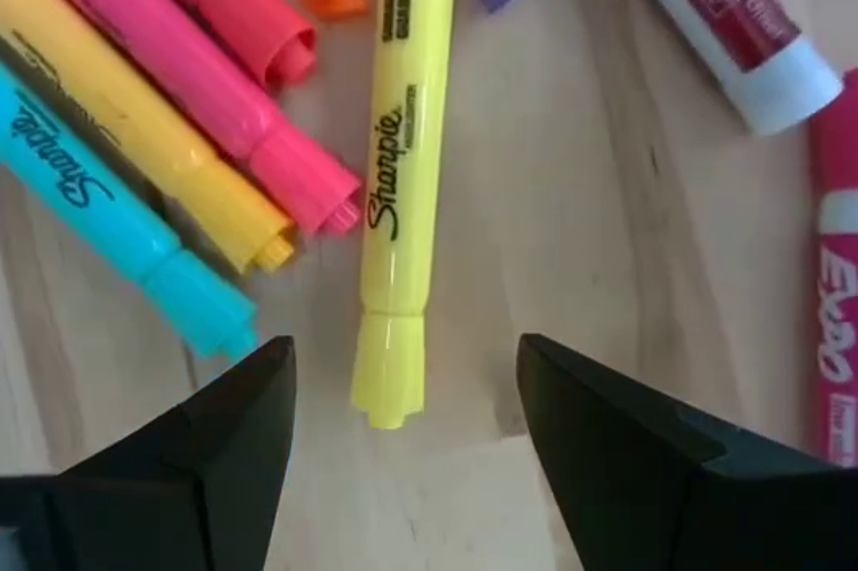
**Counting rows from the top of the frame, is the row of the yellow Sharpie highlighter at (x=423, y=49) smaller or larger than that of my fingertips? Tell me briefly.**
The row number is smaller for the yellow Sharpie highlighter at (x=423, y=49).

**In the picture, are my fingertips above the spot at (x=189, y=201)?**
No.

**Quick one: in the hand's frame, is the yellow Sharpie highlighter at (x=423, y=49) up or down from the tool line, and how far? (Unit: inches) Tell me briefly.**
It's 2.4 in up in the gripper's frame.

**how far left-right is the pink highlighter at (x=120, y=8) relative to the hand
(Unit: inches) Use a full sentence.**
To line the gripper up with the pink highlighter at (x=120, y=8), it needs to move 2.6 in to the left.

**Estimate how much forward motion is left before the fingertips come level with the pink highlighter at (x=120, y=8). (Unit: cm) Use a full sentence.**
The approach depth from the fingertips to the pink highlighter at (x=120, y=8) is about 3.9 cm.

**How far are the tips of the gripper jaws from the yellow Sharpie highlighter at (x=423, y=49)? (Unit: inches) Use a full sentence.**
The yellow Sharpie highlighter at (x=423, y=49) sits 2.7 in from the gripper's fingertips.

